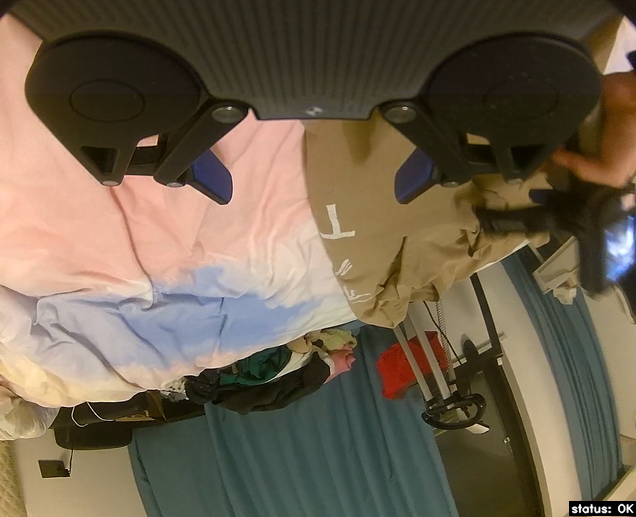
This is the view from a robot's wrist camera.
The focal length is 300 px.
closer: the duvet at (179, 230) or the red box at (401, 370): the duvet
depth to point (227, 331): 41.5 centimetres
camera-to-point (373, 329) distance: 147.0 centimetres
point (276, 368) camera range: 107.7 centimetres
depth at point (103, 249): 20.3 centimetres
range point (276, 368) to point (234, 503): 92.2 centimetres
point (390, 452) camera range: 124.9 centimetres
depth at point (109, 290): 24.9 centimetres
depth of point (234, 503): 116.9 centimetres
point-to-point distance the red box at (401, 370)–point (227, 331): 91.3 centimetres
